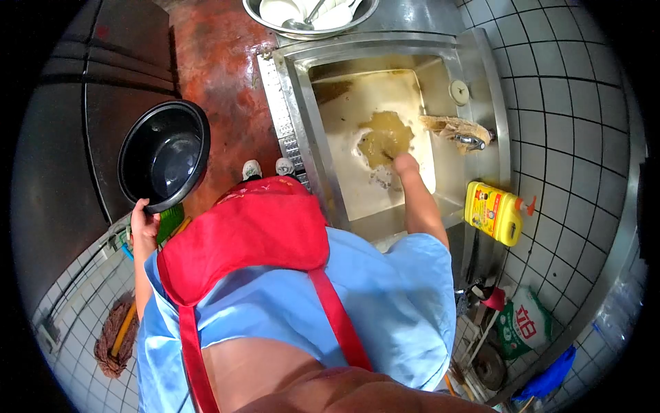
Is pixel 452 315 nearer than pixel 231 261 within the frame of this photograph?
No

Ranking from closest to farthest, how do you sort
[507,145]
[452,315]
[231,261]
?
[231,261], [452,315], [507,145]

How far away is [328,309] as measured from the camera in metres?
0.179

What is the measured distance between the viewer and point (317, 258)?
218 millimetres

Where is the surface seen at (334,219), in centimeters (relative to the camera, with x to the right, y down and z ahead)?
(0.6, 2.3, 55.6)

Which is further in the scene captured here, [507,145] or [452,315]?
[507,145]

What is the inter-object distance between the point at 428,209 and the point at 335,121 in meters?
0.403

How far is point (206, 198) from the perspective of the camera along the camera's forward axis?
114.9cm

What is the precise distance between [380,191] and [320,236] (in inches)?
21.19

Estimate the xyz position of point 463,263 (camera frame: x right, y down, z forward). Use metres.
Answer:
(0.523, 0.210, 0.704)

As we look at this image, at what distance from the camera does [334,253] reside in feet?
0.784

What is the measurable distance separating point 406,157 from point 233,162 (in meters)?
0.987

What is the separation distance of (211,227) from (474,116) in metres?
0.716

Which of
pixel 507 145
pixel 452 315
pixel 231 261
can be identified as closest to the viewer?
pixel 231 261

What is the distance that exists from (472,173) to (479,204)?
116 millimetres

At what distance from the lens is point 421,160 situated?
2.373ft

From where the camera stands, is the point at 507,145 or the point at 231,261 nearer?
the point at 231,261

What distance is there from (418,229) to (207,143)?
51.4 cm

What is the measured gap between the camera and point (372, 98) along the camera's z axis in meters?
0.620

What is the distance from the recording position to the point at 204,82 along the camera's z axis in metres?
0.885

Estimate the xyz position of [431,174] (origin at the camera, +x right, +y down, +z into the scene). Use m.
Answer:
(0.386, -0.139, 0.744)

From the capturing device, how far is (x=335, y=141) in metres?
0.652

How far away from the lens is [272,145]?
3.743 feet
